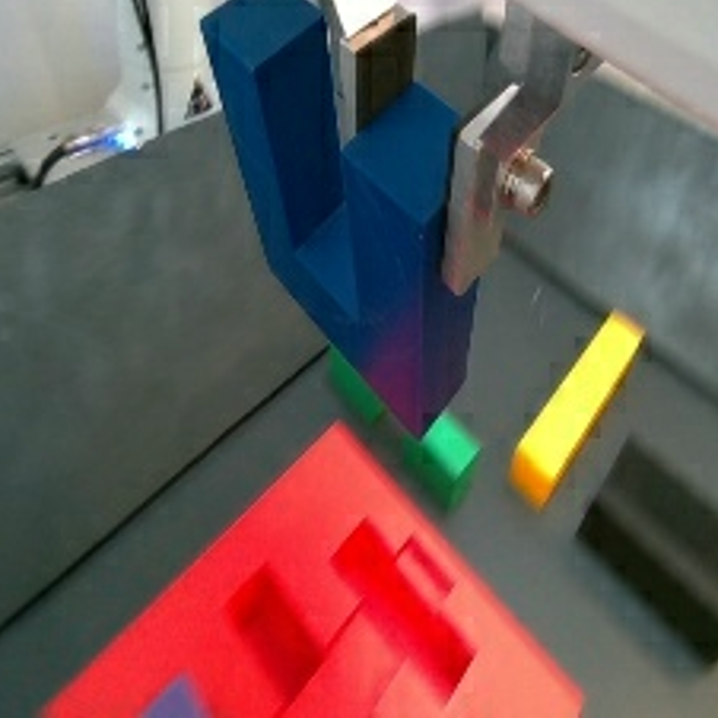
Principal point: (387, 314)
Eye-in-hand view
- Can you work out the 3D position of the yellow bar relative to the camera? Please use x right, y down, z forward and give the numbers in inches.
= 6.8, 2.8, 18.4
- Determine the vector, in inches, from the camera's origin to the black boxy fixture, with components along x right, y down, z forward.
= 9.8, 5.2, 17.3
